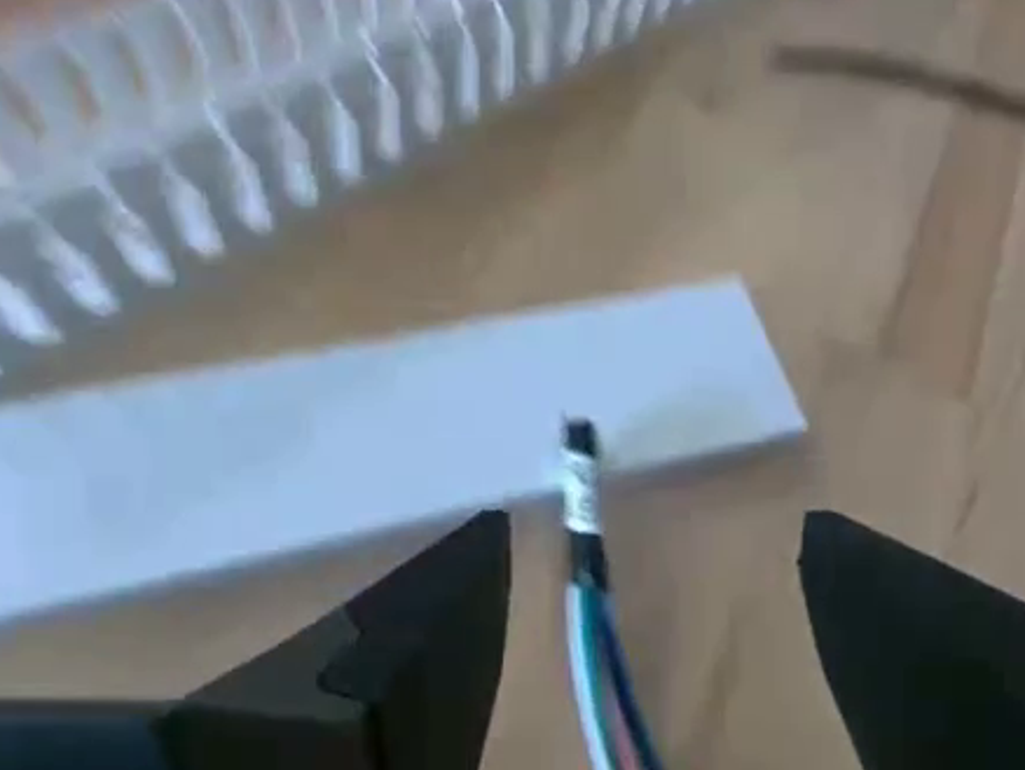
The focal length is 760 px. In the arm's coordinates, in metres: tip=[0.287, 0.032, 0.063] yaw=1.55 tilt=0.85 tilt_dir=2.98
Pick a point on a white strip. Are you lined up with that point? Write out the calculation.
White strip: pixel (71, 499)
Going straight down, the gripper lands at: (573, 654)
Error right in the image ≈ -0.120 m
Error up in the image ≈ 0.031 m
Image right, in the arm's axes = (cos(yaw), sin(yaw)) = (cos(1.55), sin(1.55)) = (0.021, 1.000)
Image up, in the arm's axes = (-sin(yaw), cos(yaw)) = (-1.000, 0.021)
Move = error right × image right + error up × image up = -0.120 × (0.021, 1.000) + 0.031 × (-1.000, 0.021) = (-0.034, -0.119) m
New position = tip + move = (0.287, 0.032) + (-0.034, -0.119) = (0.253, -0.087) m
Distance to move = √((-0.034)² + (-0.119)²) = 0.124 m
Lined up (within 0.02 m)? 0.124 ≥ 0.02, so no
